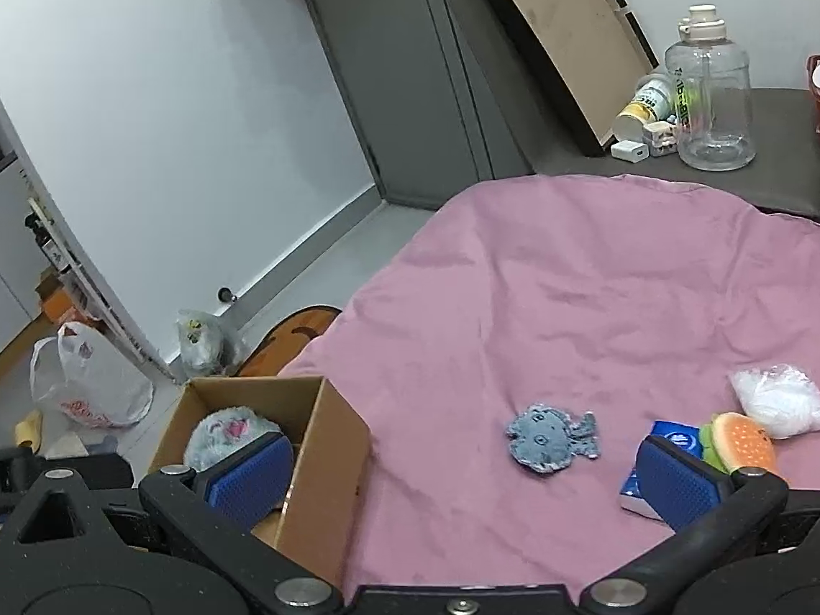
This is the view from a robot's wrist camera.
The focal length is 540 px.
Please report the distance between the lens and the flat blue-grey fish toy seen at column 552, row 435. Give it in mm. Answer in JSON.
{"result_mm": 394}
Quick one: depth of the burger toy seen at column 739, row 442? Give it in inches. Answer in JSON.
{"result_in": 12.1}
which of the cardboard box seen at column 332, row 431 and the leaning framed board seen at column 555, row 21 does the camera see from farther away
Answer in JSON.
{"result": "leaning framed board"}
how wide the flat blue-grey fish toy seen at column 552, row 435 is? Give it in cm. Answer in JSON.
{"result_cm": 6.9}
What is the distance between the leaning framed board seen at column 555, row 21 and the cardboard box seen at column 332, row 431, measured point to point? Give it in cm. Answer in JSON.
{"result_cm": 71.8}
